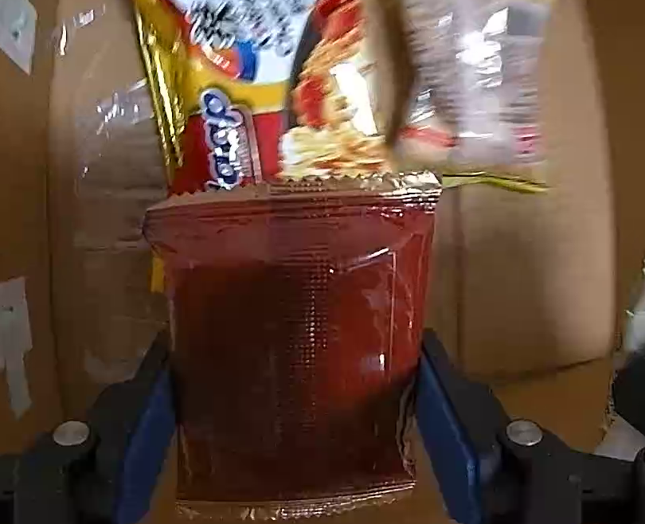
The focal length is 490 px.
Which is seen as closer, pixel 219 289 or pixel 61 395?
pixel 219 289

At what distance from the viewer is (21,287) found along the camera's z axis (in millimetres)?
166

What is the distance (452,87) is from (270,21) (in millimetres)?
89

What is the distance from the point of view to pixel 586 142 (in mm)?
247

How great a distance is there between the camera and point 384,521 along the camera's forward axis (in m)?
0.168

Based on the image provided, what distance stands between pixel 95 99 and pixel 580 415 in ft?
0.939

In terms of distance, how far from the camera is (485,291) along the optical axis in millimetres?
238

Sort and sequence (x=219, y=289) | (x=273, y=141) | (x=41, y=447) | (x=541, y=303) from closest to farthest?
(x=41, y=447), (x=219, y=289), (x=273, y=141), (x=541, y=303)

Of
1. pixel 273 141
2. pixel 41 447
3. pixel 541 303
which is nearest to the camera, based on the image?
pixel 41 447

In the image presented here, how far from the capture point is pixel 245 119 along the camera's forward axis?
0.173 meters

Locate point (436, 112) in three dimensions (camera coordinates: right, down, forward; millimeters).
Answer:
(53, -67, 210)

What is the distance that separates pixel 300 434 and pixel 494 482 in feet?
0.148

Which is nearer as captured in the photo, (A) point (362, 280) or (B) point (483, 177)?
(A) point (362, 280)

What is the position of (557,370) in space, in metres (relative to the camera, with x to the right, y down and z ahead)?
(0.137, 0.066, 0.258)

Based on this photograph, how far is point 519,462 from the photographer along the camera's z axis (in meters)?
0.074

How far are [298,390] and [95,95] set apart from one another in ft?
0.560

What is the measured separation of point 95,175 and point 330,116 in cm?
10.8

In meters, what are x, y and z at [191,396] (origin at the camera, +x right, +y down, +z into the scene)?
(-0.028, 0.030, 0.101)

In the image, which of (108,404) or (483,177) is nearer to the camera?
(108,404)

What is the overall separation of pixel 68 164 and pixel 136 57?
0.059 meters

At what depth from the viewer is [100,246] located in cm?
20.1

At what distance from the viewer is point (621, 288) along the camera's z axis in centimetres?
25.7

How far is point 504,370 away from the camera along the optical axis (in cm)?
24.8
